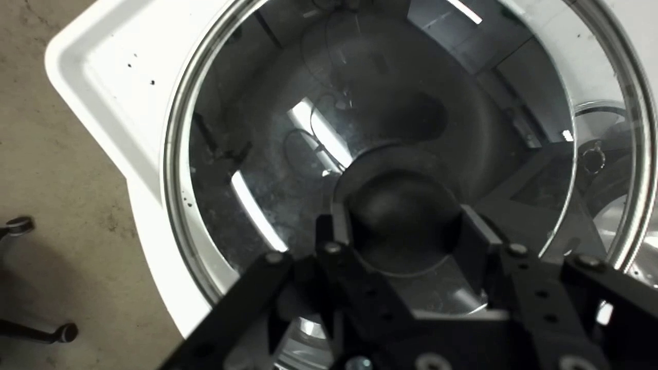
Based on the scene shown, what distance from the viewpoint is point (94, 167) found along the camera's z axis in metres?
1.233

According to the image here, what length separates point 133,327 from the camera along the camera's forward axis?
1.413m

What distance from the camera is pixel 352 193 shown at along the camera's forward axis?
6.41 inches

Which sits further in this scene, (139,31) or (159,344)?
(159,344)

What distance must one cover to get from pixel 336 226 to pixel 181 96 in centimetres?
11.9

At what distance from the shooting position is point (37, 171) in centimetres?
126.1

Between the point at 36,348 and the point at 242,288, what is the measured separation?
1886 millimetres

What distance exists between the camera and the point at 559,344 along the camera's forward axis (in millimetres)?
78

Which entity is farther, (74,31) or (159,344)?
(159,344)

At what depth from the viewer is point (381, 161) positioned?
168 mm

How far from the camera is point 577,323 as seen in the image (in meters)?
0.087

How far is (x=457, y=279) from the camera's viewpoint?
202 millimetres

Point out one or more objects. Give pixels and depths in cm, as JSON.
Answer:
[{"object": "round black knob", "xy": [403, 205], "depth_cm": 15.1}]

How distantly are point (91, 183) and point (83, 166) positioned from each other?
62mm

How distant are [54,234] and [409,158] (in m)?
1.539

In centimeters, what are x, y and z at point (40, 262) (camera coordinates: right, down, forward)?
(-104.7, 27.6, 136.5)

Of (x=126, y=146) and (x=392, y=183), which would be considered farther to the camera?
(x=126, y=146)

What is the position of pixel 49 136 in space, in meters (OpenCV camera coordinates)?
(-0.905, -0.160, 1.217)
